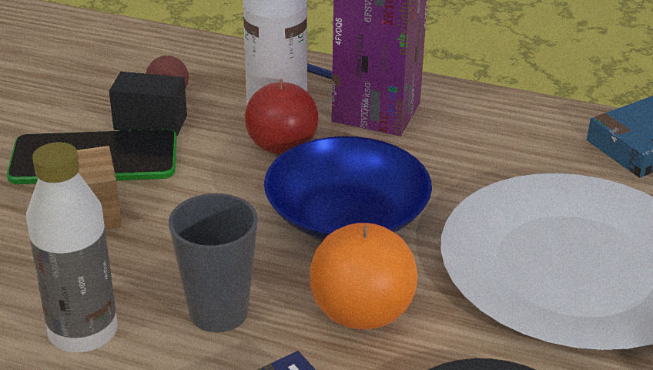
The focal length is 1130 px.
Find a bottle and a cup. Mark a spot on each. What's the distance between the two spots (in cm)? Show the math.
Bottle: at (70, 253), depth ≈ 78.9 cm
Cup: at (215, 266), depth ≈ 81.5 cm
Difference across the image ≈ 9.9 cm
Depth difference = 81.5 - 78.9 = 2.6 cm
Distance = √(difference across the image² + depth difference²) = √(9.9² + 2.6²) = 10.2 cm
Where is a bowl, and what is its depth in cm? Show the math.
Pixel: (346, 185)
Edges: (265, 194), (429, 178)
Apparent size = √((429 - 265)² + (194 - 178)²) = 165 px
True size ≈ 14.3 cm
Depth = focal length × true size / apparent size = 1130 × 14.3 / 165 = 97.9 cm
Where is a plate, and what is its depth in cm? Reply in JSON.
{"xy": [557, 258], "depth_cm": 93.3}
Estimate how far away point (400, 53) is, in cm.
103.2
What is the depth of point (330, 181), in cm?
101.4
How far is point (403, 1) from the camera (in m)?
1.000
